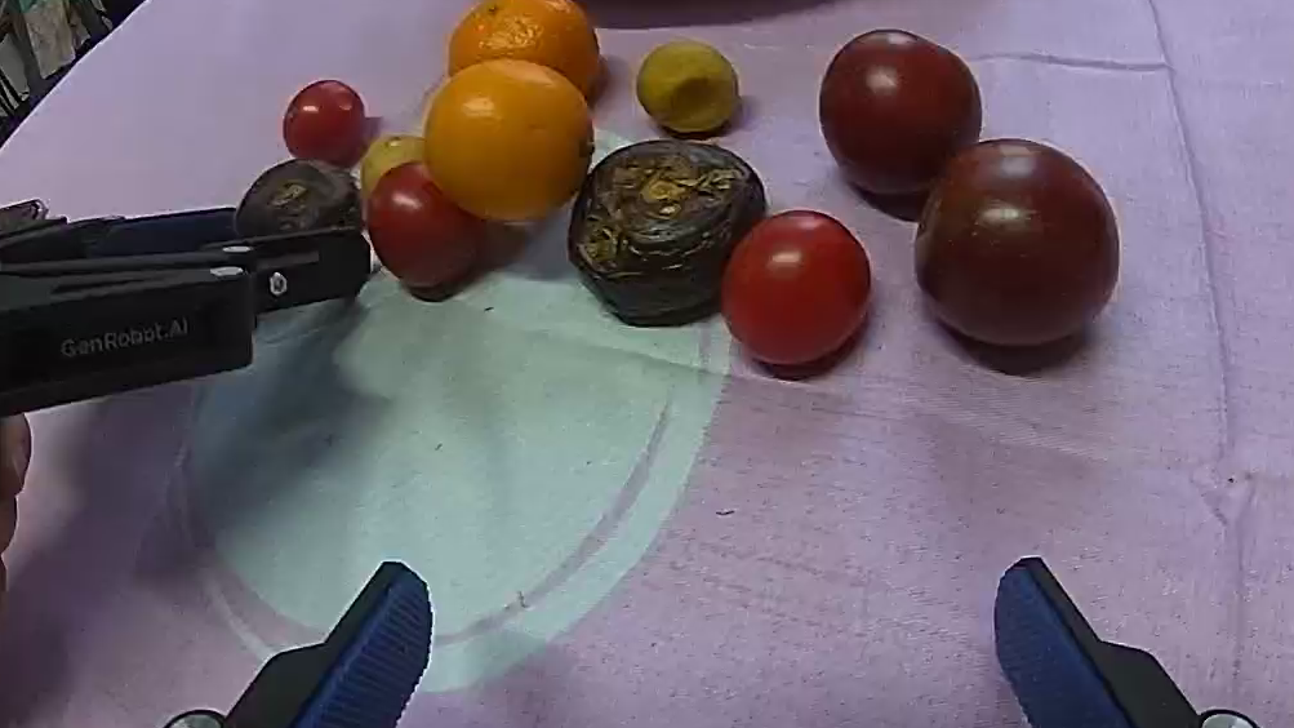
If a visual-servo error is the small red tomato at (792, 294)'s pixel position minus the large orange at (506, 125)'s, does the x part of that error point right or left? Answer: Right
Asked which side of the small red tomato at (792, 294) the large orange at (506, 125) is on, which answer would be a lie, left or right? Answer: Right
